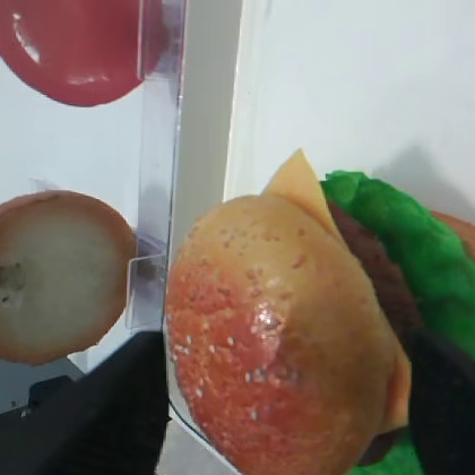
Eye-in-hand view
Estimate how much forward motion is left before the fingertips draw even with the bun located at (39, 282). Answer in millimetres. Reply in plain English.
The remaining forward travel before the fingers are even with the bun located at (39, 282) is 160 millimetres.
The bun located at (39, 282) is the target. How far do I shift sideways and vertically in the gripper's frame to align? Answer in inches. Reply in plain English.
To line the gripper up with the bun located at (39, 282) in its own frame, it should move 5.1 inches left and 2.1 inches down.
